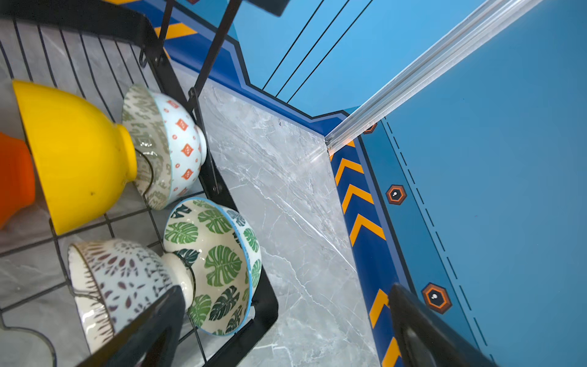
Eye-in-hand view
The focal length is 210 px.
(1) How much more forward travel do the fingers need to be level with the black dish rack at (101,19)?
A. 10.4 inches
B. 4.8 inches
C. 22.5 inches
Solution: A
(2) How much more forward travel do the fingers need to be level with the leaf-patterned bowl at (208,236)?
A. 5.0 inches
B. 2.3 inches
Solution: A
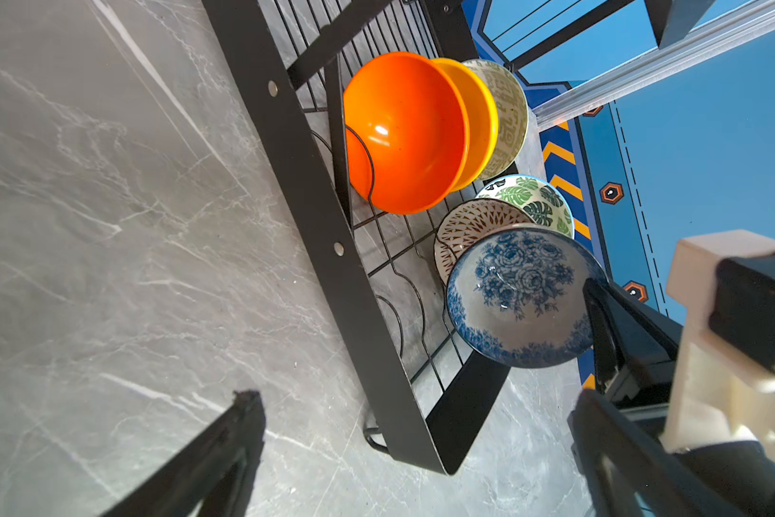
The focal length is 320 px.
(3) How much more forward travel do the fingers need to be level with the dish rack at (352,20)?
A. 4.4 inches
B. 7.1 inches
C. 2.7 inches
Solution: A
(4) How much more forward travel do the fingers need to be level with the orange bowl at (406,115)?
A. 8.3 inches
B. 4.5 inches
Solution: A
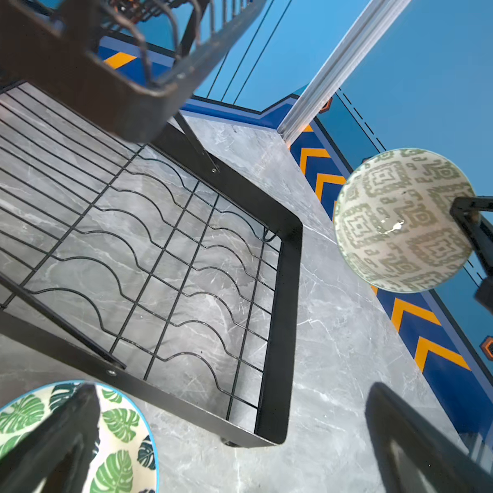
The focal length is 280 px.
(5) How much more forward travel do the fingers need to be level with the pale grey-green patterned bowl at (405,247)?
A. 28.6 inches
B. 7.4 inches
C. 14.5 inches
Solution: B
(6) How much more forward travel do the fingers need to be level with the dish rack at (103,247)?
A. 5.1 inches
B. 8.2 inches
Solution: B
